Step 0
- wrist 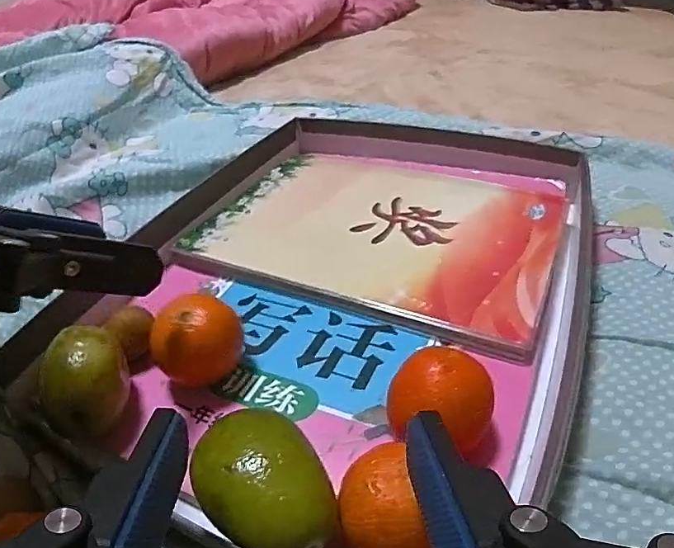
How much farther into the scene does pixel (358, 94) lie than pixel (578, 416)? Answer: ~35.4 centimeters
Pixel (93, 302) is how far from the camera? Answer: ~24.7 centimeters
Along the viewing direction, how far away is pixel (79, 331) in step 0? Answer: ~19.2 centimeters
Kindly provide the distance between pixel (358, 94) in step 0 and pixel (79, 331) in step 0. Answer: ~43.0 centimeters
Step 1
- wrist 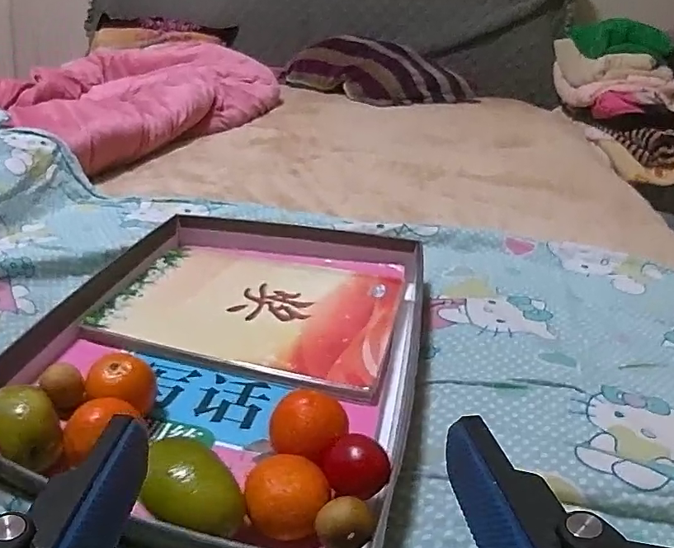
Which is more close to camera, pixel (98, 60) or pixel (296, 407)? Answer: pixel (296, 407)
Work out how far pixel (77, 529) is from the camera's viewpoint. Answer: ~7.0 centimeters
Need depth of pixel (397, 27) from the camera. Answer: ~185.1 centimeters
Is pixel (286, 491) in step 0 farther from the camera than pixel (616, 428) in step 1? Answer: no
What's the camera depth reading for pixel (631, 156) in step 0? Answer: ~35.5 centimeters
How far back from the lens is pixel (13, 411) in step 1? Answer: ~20.4 centimeters
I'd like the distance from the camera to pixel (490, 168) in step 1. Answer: ~80.4 centimeters
